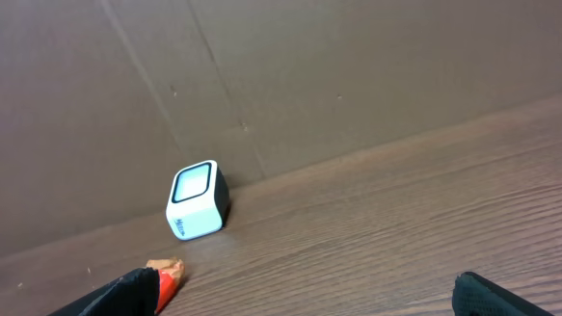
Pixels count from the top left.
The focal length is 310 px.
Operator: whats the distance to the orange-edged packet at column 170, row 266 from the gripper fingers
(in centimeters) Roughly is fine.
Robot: 41 centimeters.
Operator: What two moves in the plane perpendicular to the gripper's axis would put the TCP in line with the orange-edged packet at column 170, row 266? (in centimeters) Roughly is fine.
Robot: Left by 20 centimeters, down by 24 centimeters.
